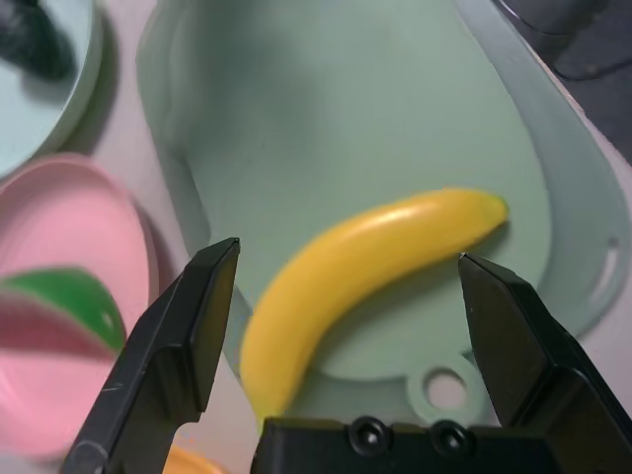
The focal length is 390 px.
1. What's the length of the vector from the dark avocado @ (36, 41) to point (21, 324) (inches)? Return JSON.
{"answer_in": 8.9}
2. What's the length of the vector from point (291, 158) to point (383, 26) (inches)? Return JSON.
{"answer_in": 3.8}
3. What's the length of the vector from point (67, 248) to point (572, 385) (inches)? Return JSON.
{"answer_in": 13.2}
